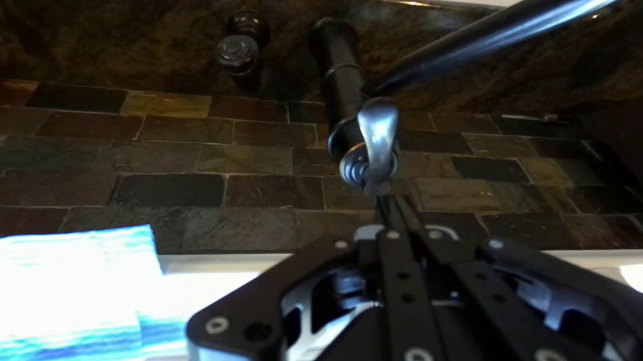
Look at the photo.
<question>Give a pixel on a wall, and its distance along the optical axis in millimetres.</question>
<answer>column 241, row 230, 342 millimeters</answer>
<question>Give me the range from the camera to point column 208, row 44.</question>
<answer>430 millimeters</answer>
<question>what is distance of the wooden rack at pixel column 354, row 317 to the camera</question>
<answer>I can't see the wooden rack here.</answer>
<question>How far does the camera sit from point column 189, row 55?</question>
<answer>439 millimeters</answer>
